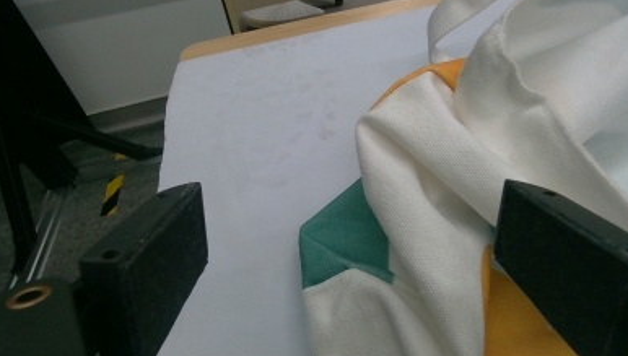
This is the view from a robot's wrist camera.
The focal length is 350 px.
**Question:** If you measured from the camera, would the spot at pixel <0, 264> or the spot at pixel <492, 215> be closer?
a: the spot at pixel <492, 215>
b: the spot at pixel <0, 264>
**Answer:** a

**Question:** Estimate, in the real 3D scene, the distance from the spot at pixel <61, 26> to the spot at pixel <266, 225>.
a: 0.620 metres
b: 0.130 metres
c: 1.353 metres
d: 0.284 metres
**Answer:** c

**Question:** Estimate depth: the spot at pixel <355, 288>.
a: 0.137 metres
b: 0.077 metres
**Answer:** a

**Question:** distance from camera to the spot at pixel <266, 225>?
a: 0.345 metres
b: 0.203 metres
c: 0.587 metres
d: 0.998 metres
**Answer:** b

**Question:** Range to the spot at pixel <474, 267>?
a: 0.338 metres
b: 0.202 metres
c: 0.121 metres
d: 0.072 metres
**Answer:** c

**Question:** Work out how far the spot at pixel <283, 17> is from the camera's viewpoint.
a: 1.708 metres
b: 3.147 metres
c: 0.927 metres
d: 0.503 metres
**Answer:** a

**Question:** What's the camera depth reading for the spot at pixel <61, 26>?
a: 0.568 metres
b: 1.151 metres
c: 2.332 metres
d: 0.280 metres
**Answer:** b

